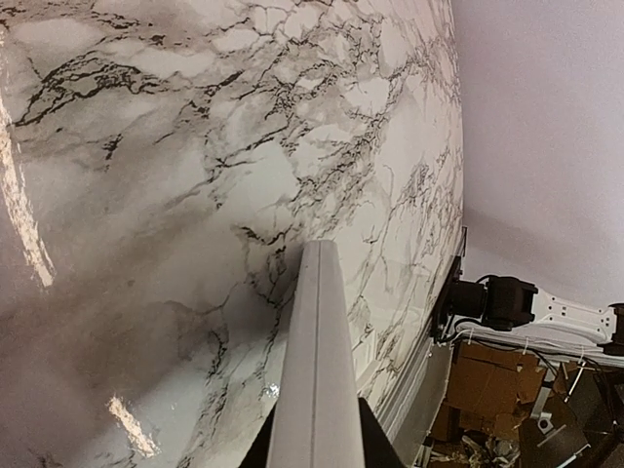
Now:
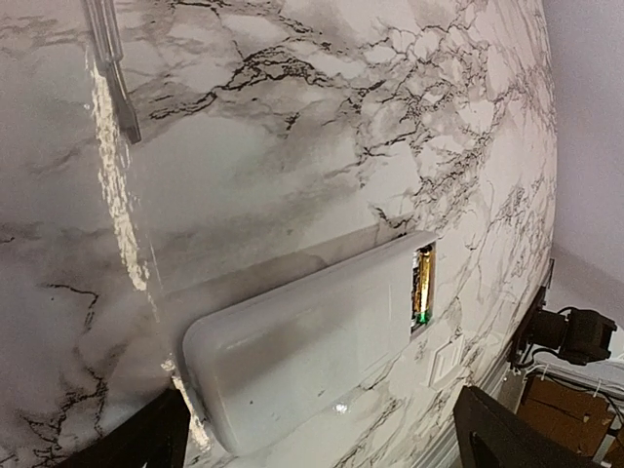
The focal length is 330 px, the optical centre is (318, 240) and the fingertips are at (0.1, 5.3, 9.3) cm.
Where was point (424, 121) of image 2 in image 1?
[299, 112]
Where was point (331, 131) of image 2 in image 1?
[169, 147]
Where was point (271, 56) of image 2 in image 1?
[79, 67]
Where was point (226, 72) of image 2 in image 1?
[20, 102]
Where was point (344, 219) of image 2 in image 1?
[200, 251]
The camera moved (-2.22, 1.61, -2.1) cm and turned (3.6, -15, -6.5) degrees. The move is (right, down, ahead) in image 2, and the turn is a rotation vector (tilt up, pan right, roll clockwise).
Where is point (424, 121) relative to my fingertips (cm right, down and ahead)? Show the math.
In image 1: (299, 112)
Lens distortion: too large to triangulate
Depth ≈ 16.4 cm
Right of the camera ≈ 5.7 cm
Down from the camera ≈ -6.4 cm
From the fingertips = (right, down, depth) - fingertips = (5.7, -6.4, 16.4) - (0.1, 5.3, 9.3) = (5.6, -11.7, 7.1) cm
Between the fingers? no
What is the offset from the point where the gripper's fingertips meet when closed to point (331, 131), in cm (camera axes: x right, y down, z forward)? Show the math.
In image 1: (169, 147)
Lens distortion: too large to triangulate
Depth ≈ 12.2 cm
Right of the camera ≈ 0.5 cm
Down from the camera ≈ -4.2 cm
From the fingertips = (right, down, depth) - fingertips = (0.5, -4.2, 12.2) - (0.1, 5.3, 9.3) = (0.4, -9.5, 2.9) cm
Between the fingers? no
